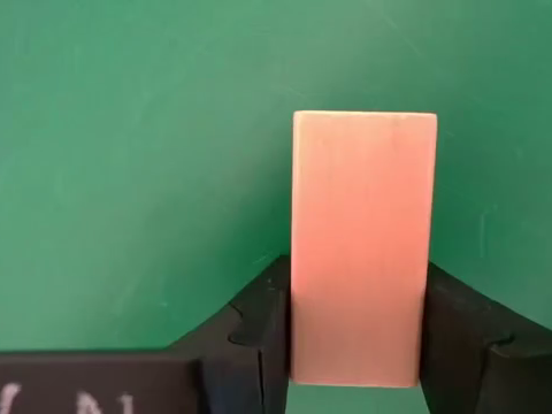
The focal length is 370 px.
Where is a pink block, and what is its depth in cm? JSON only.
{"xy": [365, 151], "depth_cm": 7.6}
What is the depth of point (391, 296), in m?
0.080
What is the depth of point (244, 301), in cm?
7.4
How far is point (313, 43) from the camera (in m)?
0.096
